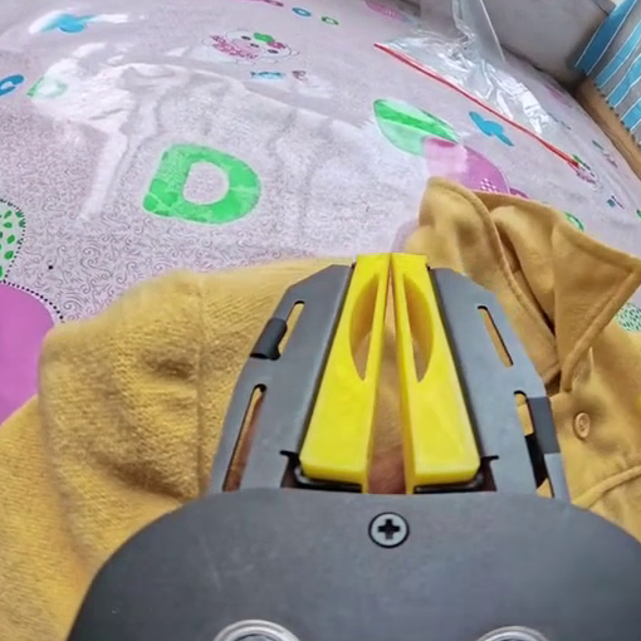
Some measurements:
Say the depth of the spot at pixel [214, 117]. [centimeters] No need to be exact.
30 centimeters

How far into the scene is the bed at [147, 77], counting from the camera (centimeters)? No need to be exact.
30 centimeters

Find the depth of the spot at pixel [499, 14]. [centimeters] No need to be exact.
86 centimeters

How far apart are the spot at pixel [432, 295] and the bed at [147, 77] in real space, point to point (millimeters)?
388 millimeters

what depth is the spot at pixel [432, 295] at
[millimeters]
98 millimeters

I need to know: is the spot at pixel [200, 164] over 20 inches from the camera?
no

